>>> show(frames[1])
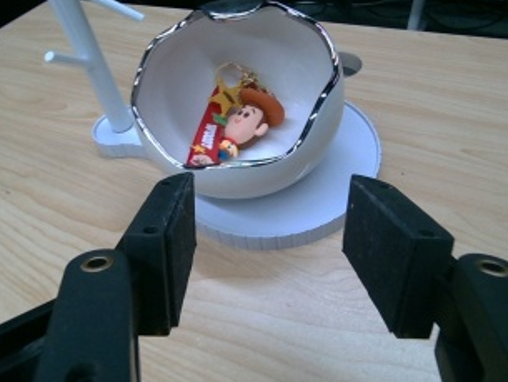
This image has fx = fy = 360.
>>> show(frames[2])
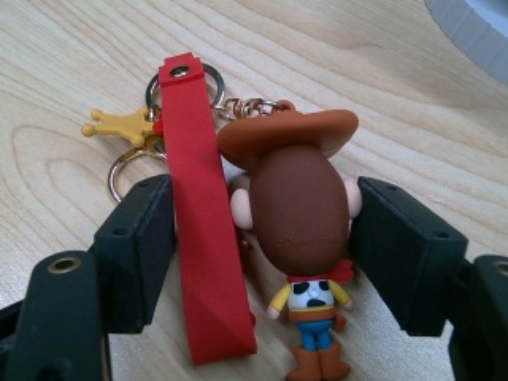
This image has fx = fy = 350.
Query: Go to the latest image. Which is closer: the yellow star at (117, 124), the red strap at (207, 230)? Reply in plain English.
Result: Between the yellow star at (117, 124) and the red strap at (207, 230), the one closer to the camera is the red strap.
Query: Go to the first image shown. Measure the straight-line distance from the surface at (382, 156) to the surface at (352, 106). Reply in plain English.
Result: A straight line from the surface at (382, 156) to the surface at (352, 106) would be 5.2 centimeters long.
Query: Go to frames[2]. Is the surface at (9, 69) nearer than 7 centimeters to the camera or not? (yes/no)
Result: no
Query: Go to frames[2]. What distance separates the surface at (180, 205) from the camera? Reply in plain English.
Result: From the lens, the surface at (180, 205) is about 9.1 centimeters away.
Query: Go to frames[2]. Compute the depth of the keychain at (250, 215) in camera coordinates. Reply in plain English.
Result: The estimated depth of the keychain at (250, 215) from the camera is 8.6 centimeters.
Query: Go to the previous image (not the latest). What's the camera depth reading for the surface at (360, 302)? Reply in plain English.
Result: Looking through the camera, the surface at (360, 302) is about 21.5 centimeters away.
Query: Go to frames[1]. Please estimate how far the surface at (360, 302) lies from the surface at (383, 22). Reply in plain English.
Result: The segment joining the surface at (360, 302) and the surface at (383, 22) has a length of 173.3 centimeters.
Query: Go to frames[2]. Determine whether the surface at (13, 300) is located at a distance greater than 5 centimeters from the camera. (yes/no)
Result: yes
